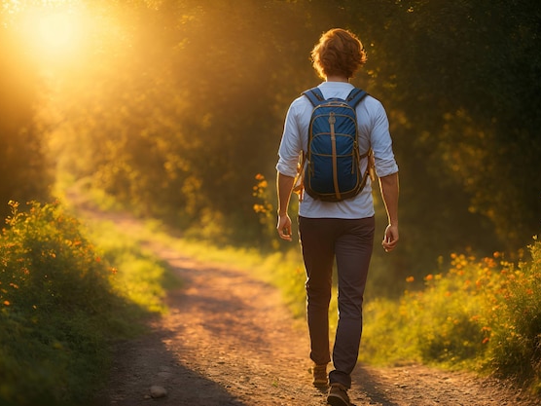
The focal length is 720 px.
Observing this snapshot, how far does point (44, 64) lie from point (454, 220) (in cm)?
898

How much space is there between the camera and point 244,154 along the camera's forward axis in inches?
710

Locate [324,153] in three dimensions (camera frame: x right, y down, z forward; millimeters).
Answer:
(333, -306, 4447)

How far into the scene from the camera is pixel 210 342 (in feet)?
21.8

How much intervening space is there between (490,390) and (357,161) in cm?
210

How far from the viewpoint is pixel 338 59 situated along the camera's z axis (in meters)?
4.59

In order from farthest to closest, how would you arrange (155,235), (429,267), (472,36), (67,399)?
(155,235) → (429,267) → (472,36) → (67,399)

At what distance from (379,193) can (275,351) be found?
4.79 meters

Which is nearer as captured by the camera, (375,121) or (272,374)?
(375,121)

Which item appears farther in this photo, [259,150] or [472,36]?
[259,150]

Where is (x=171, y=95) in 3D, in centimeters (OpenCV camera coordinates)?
(-193, -209, 1406)

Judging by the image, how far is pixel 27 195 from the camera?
10.2m

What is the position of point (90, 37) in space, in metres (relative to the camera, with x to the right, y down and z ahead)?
(-2.30, -2.11, 9.18)

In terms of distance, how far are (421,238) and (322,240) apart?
10.1 m

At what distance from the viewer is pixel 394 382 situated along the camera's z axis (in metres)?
5.82

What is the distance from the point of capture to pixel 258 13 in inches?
326

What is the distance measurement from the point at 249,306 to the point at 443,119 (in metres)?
3.93

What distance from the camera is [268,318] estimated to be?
9.05 metres

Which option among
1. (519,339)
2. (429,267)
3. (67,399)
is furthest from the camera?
(429,267)

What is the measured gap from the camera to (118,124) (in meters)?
22.0

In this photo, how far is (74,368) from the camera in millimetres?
4731

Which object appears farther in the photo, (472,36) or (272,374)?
(472,36)

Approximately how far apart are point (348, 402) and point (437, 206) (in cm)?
1082
